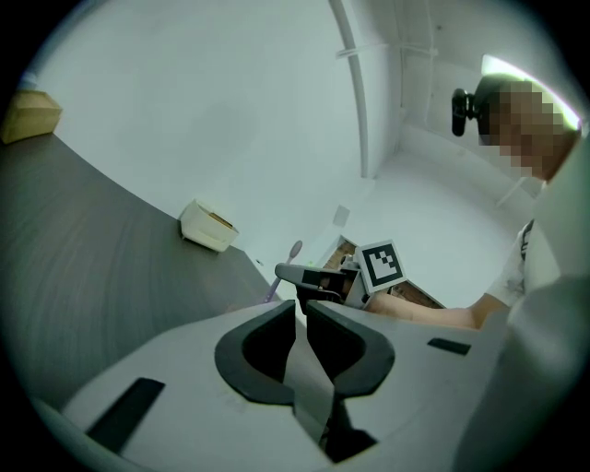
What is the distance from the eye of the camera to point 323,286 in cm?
19.5

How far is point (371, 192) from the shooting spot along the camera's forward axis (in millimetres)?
1480

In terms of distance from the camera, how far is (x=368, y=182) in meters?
1.44

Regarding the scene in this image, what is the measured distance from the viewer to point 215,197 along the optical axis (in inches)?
21.43

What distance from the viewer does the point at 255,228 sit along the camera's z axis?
806 millimetres

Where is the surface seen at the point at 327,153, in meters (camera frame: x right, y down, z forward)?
(0.219, -0.545, 0.853)

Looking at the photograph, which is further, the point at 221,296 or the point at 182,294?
the point at 221,296

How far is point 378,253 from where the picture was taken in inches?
6.96

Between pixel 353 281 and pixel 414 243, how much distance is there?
1434 millimetres

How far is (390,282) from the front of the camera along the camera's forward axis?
0.520 ft

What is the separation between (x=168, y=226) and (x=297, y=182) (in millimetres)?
696

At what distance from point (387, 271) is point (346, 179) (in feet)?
4.02

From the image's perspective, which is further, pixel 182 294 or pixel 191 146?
pixel 191 146

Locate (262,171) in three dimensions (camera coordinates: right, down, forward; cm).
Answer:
(-15.9, -30.3, 62.8)

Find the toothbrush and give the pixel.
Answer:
(292, 252)

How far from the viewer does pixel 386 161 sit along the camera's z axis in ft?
5.02

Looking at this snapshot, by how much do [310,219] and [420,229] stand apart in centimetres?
115.4

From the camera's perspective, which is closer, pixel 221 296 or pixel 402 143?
pixel 221 296
